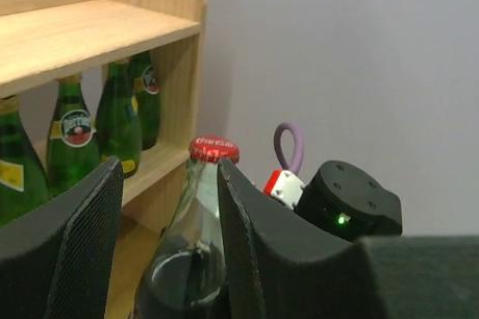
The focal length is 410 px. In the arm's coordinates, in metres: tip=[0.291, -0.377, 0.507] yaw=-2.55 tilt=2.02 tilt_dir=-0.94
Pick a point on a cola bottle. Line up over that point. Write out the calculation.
Cola bottle: pixel (180, 317)
Spot straight below the gripper: (158, 308)
Gap right in the image ≈ 0.013 m
Gap up in the image ≈ 0.035 m, after correcting for the viewing angle (in raw pixels, the point is below the landing spot)
Image right, in the arm's axes = (cos(yaw), sin(yaw)) = (cos(-2.55), sin(-2.55)) = (-0.830, -0.558)
Image up, in the arm's axes = (-sin(yaw), cos(yaw)) = (0.558, -0.830)
Move = gap right × image right + gap up × image up = 0.013 × (-0.830, -0.558) + 0.035 × (0.558, -0.830) = (0.009, -0.036) m
Target = tip + move = (0.291, -0.377) + (0.009, -0.036) = (0.300, -0.413) m
Distance to move = √(0.009² + (-0.036)²) = 0.037 m
Lined up before moving (within 0.02 m)? 0.037 ≥ 0.02, so no
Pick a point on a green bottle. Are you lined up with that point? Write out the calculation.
Green bottle: pixel (118, 126)
Spot straight below the gripper: (158, 308)
Gap right in the image ≈ -0.072 m
Gap up in the image ≈ 0.372 m
Image right, in the arm's axes = (cos(yaw), sin(yaw)) = (cos(-2.55), sin(-2.55)) = (-0.830, -0.558)
Image up, in the arm's axes = (-sin(yaw), cos(yaw)) = (0.558, -0.830)
Move = gap right × image right + gap up × image up = -0.072 × (-0.830, -0.558) + 0.372 × (0.558, -0.830) = (0.267, -0.269) m
Target = tip + move = (0.291, -0.377) + (0.267, -0.269) = (0.558, -0.646) m
Distance to move = √(0.267² + (-0.269)²) = 0.379 m
Lined up (within 0.02 m)? 0.379 ≥ 0.02, so no
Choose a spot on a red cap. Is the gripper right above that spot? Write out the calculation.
Red cap: pixel (208, 148)
Spot straight below the gripper: (158, 308)
Gap right in the image ≈ 0.020 m
Gap up in the image ≈ 0.059 m
Image right, in the arm's axes = (cos(yaw), sin(yaw)) = (cos(-2.55), sin(-2.55)) = (-0.830, -0.558)
Image up, in the arm's axes = (-sin(yaw), cos(yaw)) = (0.558, -0.830)
Move = gap right × image right + gap up × image up = 0.020 × (-0.830, -0.558) + 0.059 × (0.558, -0.830) = (0.016, -0.060) m
Target = tip + move = (0.291, -0.377) + (0.016, -0.060) = (0.307, -0.437) m
Distance to move = √(0.016² + (-0.060)²) = 0.062 m
Lined up (within 0.02 m)? 0.062 ≥ 0.02, so no
